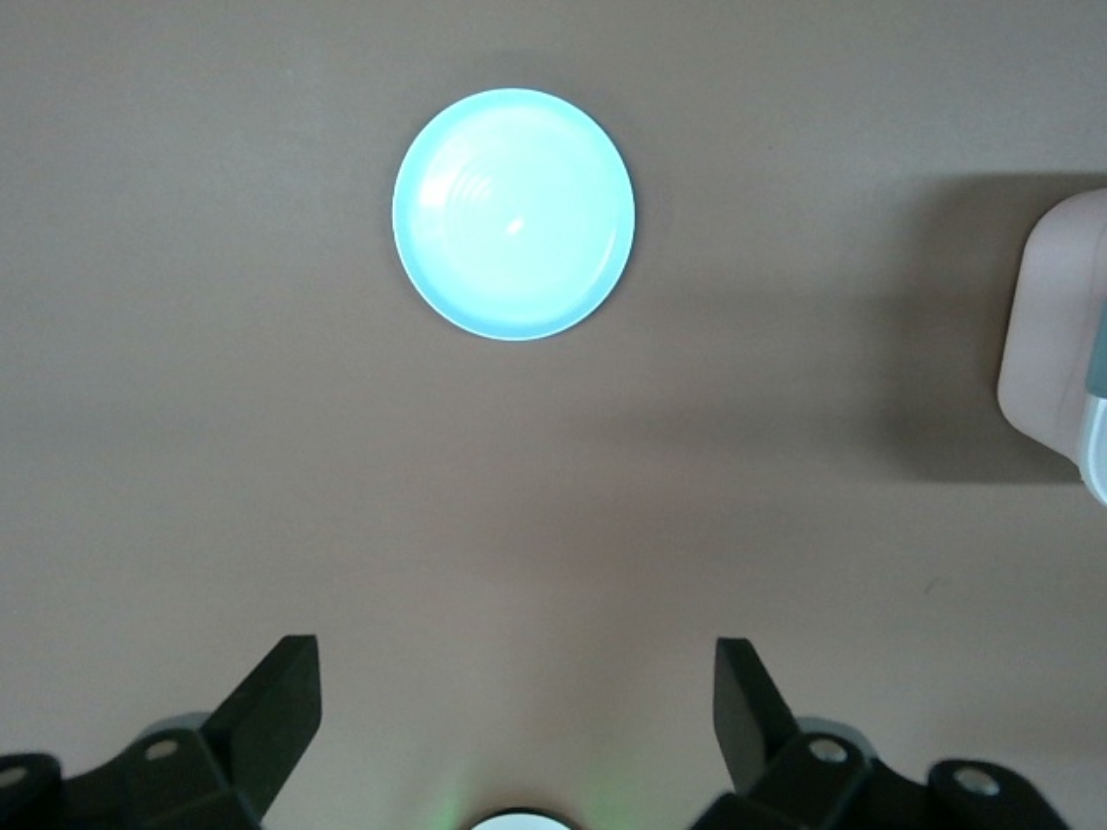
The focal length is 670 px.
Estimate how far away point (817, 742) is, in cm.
10.7
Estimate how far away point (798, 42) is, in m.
0.49
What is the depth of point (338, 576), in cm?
61.4
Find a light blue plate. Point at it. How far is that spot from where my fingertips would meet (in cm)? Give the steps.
Where the fingertips would meet: pixel (516, 675), depth ≈ 16.4 cm
Light blue plate: pixel (512, 199), depth ≈ 51.9 cm
Ahead = object depth − fingertip depth = 51.9 − 16.4 = 35.5 cm
Right of the fingertips ≈ -2.5 cm
Down from the fingertips ≈ -23.5 cm
Distance = √(ahead² + right² + down²) = √(35.5² + (-2.5)² + (-23.5)²) = 42.6 cm
